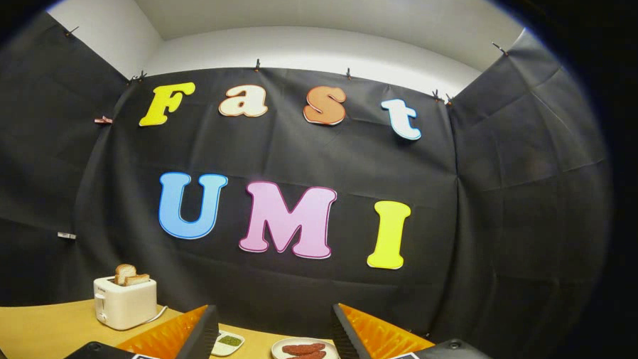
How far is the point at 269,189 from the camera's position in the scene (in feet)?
2.862

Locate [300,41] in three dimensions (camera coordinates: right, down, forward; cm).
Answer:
(-6.8, -110.6, 134.1)

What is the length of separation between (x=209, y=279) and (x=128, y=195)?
60.1 centimetres

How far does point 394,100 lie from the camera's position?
3.707 feet

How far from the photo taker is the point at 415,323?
0.718 meters

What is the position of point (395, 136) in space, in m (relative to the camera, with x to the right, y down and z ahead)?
(0.357, -0.237, 1.030)

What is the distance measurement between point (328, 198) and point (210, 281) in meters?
0.579

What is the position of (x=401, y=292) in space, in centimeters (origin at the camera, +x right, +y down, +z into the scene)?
(34.3, 47.9, 76.4)

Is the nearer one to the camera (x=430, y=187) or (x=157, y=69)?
(x=430, y=187)

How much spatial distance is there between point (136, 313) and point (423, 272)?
1.030 metres

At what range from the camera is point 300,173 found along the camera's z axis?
2.992ft

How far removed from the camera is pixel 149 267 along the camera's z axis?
0.708 m

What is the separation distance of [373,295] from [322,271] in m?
0.228

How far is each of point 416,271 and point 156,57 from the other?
227.7cm

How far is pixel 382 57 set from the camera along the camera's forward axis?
134.6 cm

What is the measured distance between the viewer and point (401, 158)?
983 millimetres

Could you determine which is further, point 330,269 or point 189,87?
point 189,87

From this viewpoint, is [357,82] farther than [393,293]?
Yes

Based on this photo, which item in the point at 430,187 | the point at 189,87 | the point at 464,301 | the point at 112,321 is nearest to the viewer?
the point at 112,321

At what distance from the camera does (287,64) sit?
1.216 m

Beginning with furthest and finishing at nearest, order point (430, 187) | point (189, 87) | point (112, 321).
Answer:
point (189, 87) > point (430, 187) > point (112, 321)

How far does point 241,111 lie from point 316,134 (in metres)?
0.373

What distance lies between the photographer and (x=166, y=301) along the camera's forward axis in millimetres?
662
